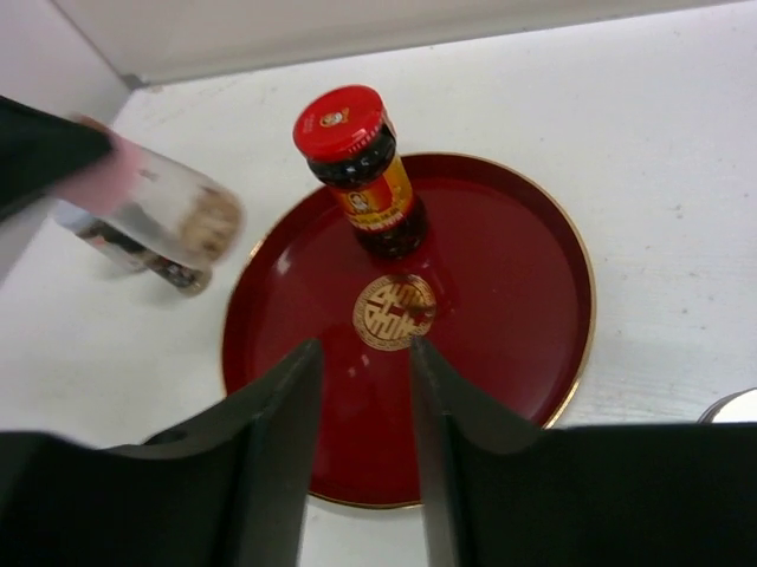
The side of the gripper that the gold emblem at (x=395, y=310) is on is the right.
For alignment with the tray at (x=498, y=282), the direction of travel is right.
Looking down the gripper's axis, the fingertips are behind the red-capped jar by 7.2 inches.
